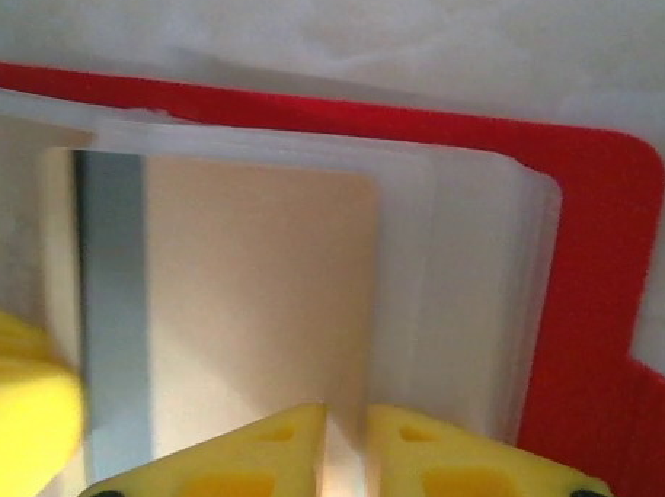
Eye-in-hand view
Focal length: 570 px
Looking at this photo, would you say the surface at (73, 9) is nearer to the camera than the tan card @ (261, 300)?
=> no
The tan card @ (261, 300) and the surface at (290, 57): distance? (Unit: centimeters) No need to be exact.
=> 4 cm
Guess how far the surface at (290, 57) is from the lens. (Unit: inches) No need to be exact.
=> 4 in
